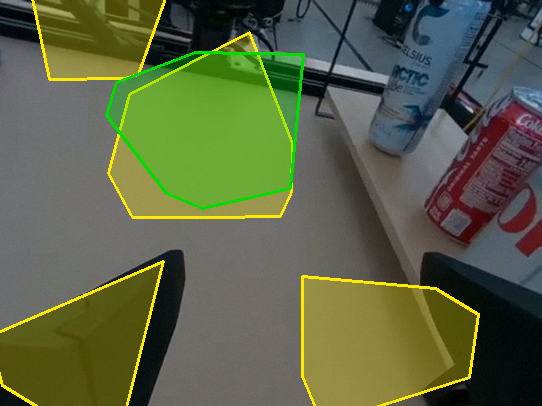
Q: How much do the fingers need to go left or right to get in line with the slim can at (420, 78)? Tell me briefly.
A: For the slim can at (420, 78): 12.7 cm right.
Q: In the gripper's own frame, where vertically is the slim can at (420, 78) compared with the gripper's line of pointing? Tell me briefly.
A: Just 4.7 cm up.
